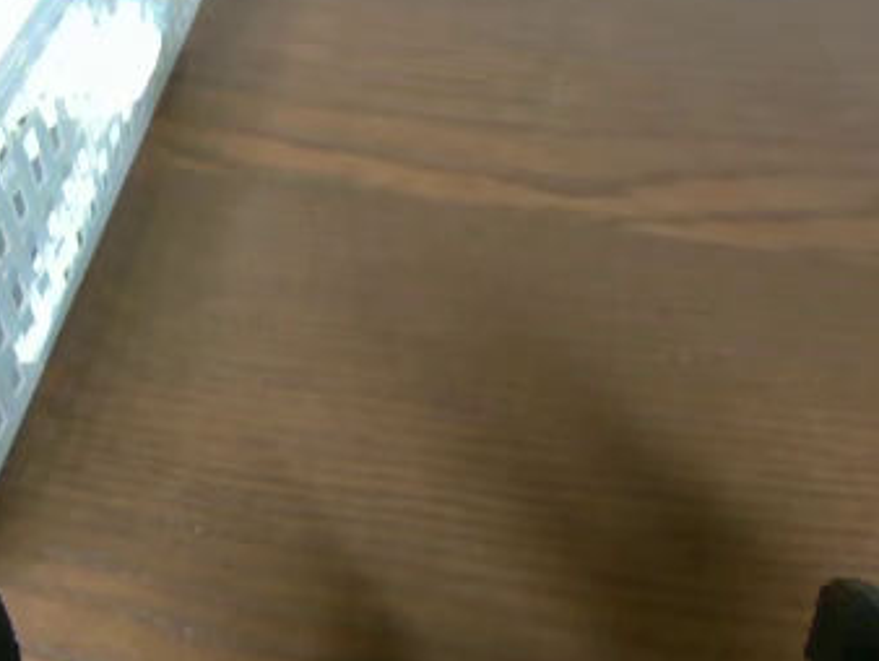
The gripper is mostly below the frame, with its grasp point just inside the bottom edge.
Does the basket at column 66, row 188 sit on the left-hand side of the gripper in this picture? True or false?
true
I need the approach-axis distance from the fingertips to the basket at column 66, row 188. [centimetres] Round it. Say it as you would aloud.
sixteen centimetres
